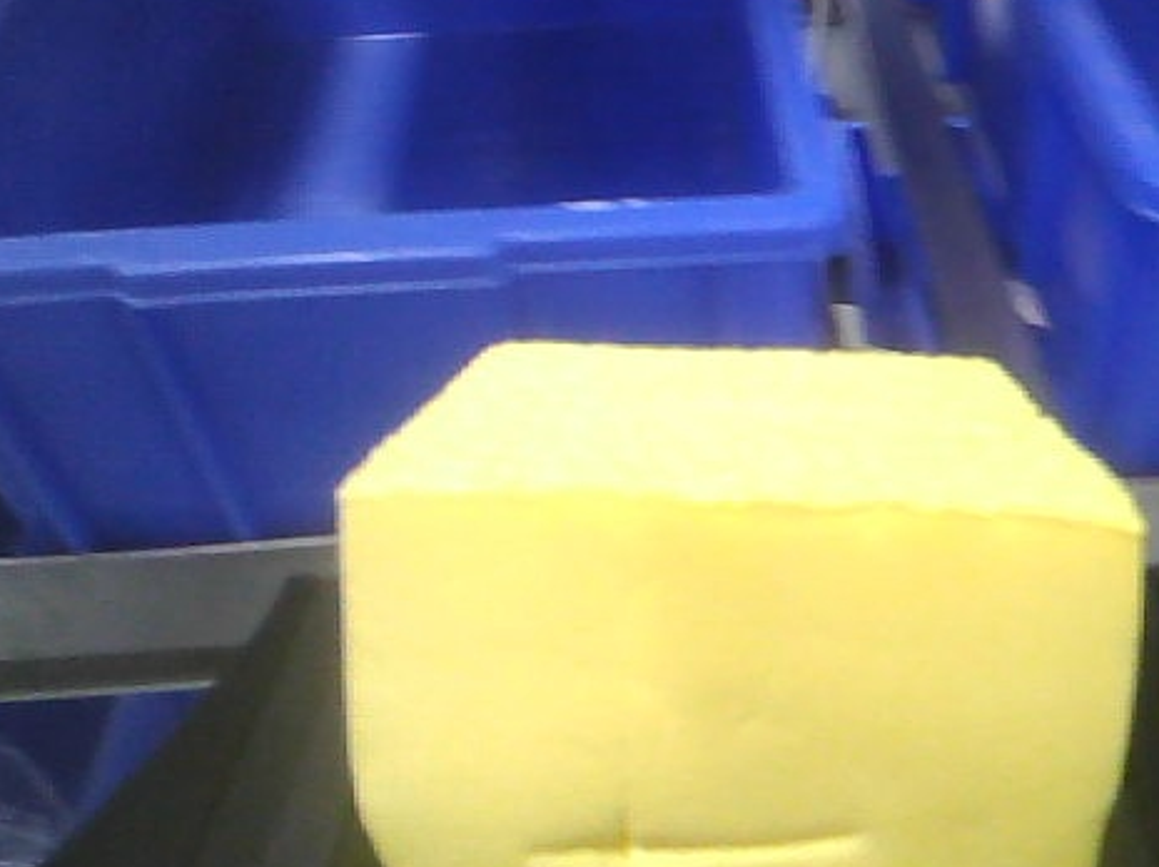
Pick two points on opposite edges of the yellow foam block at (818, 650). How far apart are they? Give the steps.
True size ~ 5.4 cm
Endpoints: (342, 650), (1137, 650)
Size in pixels = 1137 - 342 = 795 px
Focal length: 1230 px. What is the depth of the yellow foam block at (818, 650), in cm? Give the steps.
Depth = focal length * true size / size in pixels = 1230 * 5.4 / 795 = 8.4 cm
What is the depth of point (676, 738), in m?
0.084
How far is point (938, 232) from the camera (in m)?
0.625
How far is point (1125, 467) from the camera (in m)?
0.513
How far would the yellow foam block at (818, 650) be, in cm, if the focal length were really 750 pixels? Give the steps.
Depth = focal length * true size / size in pixels = 750 * 5.4 / 795 = 5.1 cm
